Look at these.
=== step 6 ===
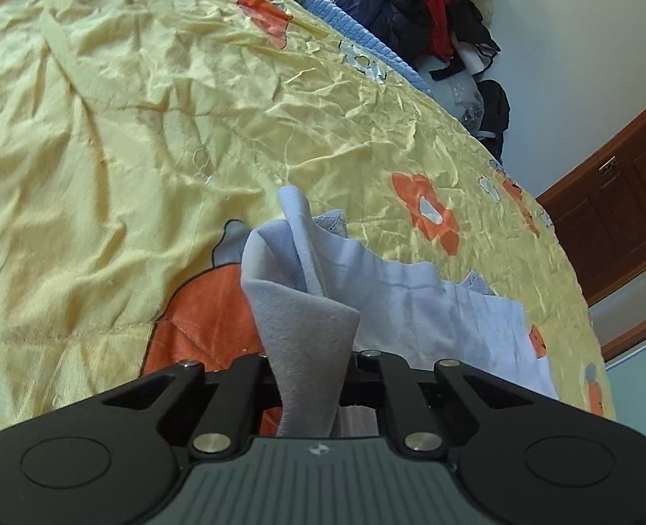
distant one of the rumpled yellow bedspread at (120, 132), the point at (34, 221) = rumpled yellow bedspread at (120, 132)
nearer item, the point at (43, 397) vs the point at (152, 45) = point at (43, 397)
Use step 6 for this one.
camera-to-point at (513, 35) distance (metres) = 1.495
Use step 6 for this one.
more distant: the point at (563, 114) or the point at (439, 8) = point at (563, 114)
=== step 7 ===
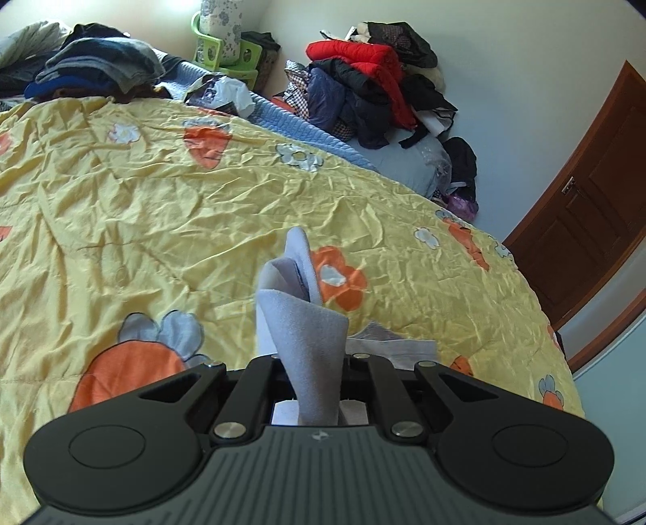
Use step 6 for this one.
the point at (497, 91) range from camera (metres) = 1.649
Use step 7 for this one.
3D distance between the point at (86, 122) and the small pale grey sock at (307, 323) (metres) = 0.527
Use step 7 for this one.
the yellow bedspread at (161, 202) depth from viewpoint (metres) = 0.320
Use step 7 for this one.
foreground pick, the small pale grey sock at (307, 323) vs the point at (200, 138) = small pale grey sock at (307, 323)
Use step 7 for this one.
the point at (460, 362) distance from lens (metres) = 0.348
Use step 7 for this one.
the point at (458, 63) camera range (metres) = 1.491
